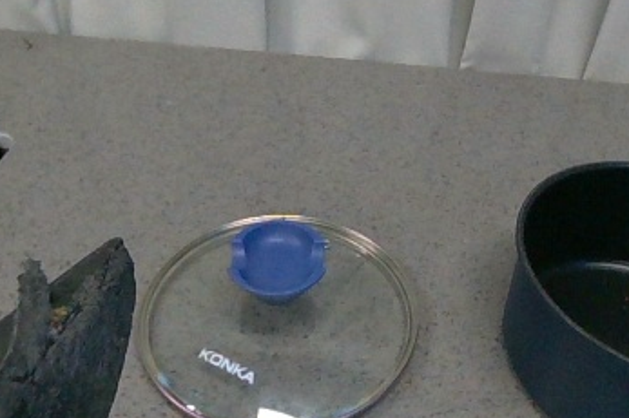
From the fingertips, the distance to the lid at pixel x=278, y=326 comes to 0.36 m.
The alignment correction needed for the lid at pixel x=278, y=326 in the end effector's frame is 0.06 m left and 0.26 m down.
